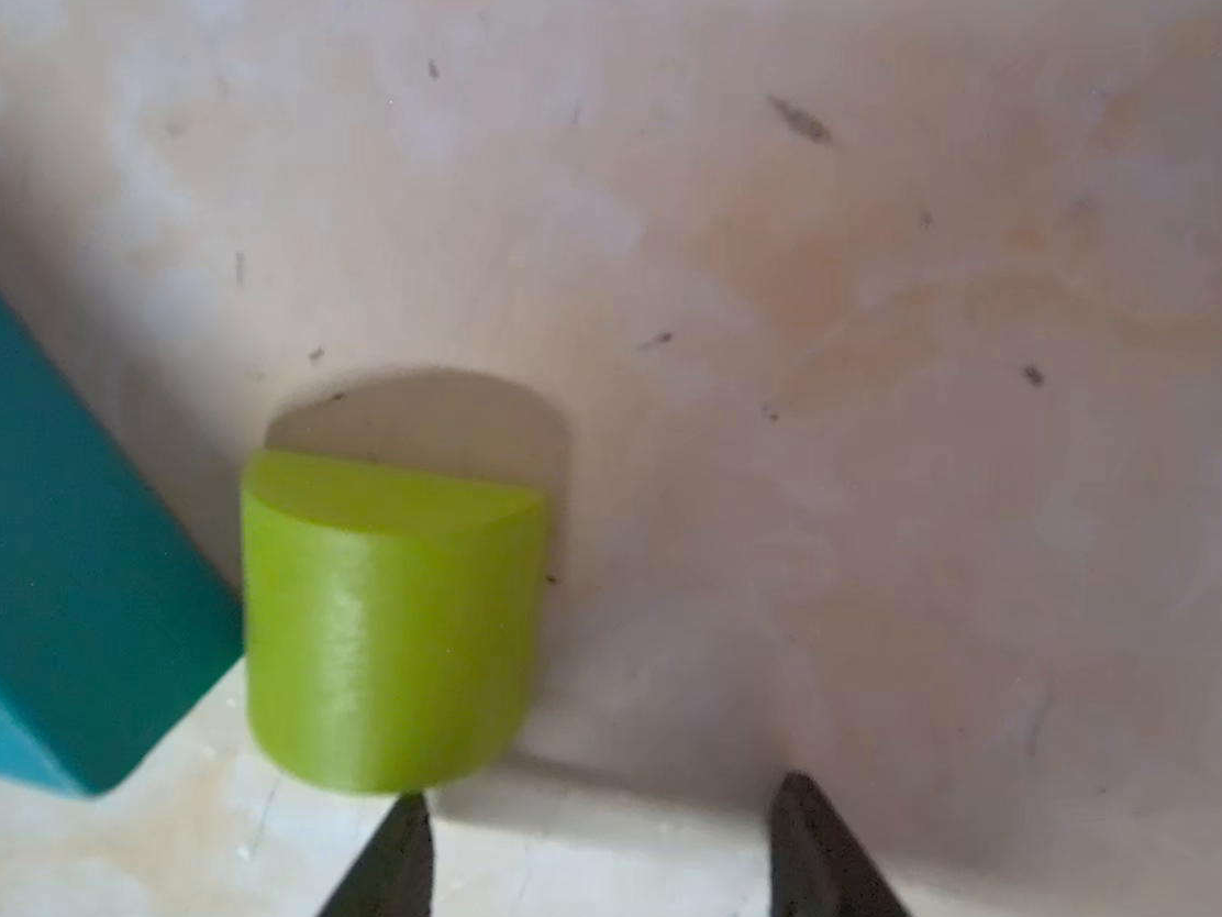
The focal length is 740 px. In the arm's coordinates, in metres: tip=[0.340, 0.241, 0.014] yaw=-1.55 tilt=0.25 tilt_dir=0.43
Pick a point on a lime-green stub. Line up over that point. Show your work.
Lime-green stub: pixel (393, 620)
Where the gripper would land: (588, 819)
Gap right in the image ≈ -0.018 m
Gap up in the image ≈ 0.035 m
Image right, in the arm's axes = (cos(yaw), sin(yaw)) = (cos(-1.55), sin(-1.55)) = (0.021, -1.000)
Image up, in the arm's axes = (-sin(yaw), cos(yaw)) = (1.000, 0.021)
Move = gap right * image right + gap up * image up = -0.018 * (0.021, -1.000) + 0.035 * (1.000, 0.021) = (0.035, 0.019) m
Goal = tip + move = (0.340, 0.241) + (0.035, 0.019) = (0.375, 0.260) m
Length of the move = sqrt(0.035^2 + 0.019^2) = 0.040 m
Lined up before moving (within 0.02 m)? 0.040 >= 0.02, so no
